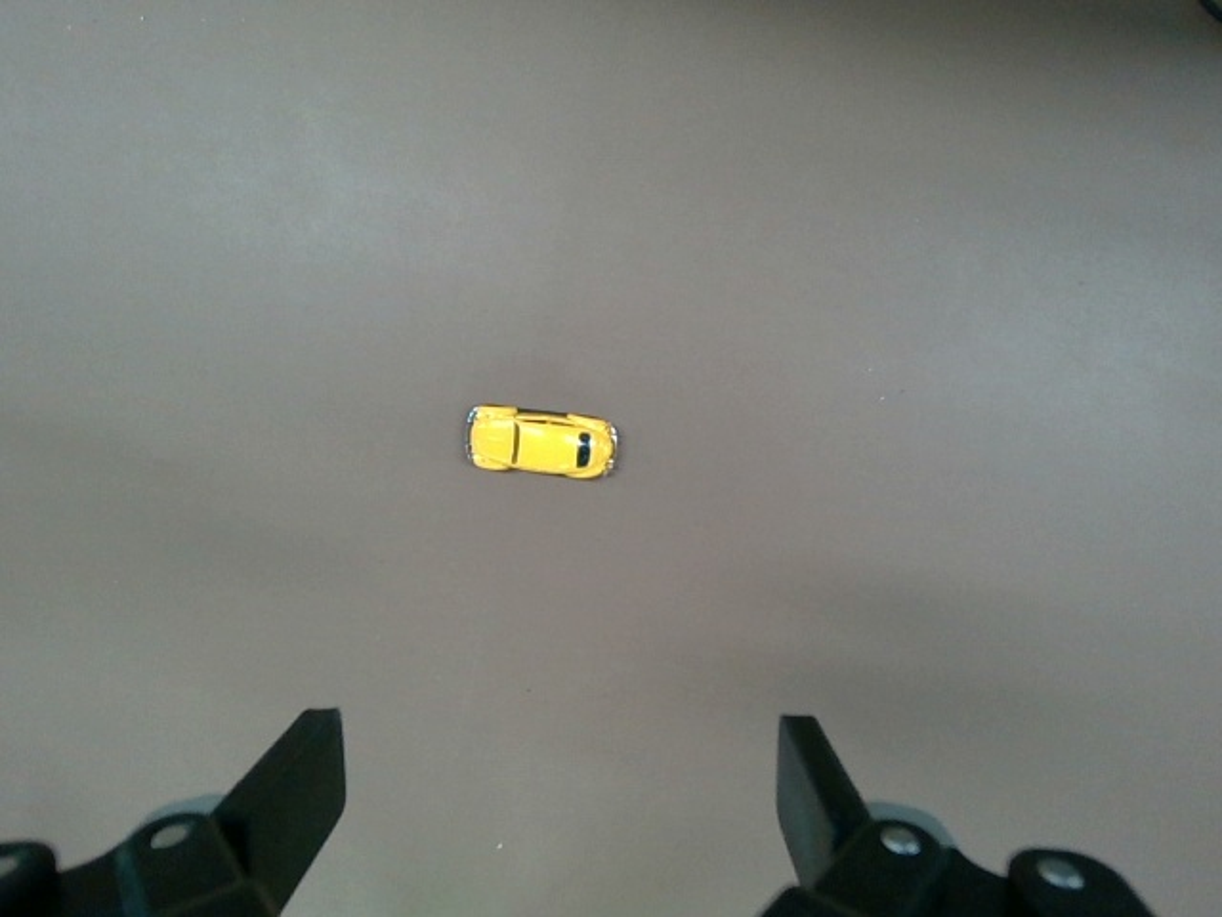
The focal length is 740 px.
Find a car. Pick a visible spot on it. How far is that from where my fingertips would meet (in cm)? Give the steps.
Where the fingertips would meet: pixel (567, 730), depth ≈ 16.4 cm
Car: pixel (545, 440), depth ≈ 53.2 cm
Ahead = object depth - fingertip depth = 53.2 - 16.4 = 36.8 cm
Right of the fingertips ≈ -4.0 cm
Down from the fingertips ≈ -7.5 cm
Straight-line distance = sqrt(ahead^2 + right^2 + down^2) = sqrt(36.8^2 + (-4.0)^2 + (-7.5)^2) = 37.8 cm
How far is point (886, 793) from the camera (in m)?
0.600
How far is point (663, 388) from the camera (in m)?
0.561
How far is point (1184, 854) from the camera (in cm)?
60.0
